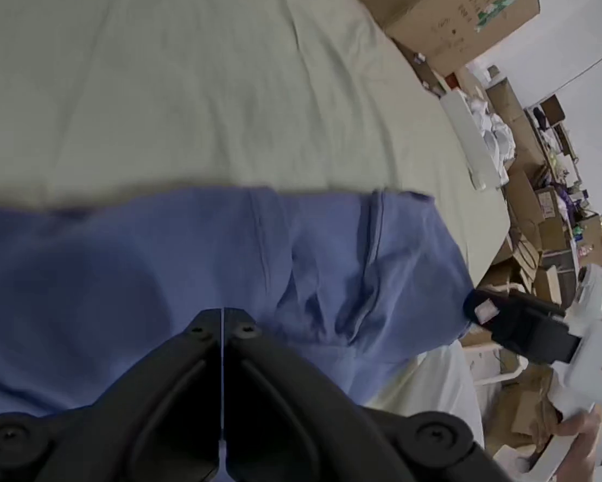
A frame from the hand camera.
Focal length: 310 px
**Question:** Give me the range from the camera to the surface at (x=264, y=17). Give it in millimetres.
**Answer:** 292 millimetres

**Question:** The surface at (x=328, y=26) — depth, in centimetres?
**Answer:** 40.1 centimetres

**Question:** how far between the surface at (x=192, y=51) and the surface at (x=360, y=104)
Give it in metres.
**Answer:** 0.231 metres

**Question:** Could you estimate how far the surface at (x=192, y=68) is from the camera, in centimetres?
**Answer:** 20.0 centimetres

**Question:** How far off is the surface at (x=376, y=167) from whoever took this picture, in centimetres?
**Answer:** 34.4 centimetres

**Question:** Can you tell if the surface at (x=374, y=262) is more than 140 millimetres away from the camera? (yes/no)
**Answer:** yes

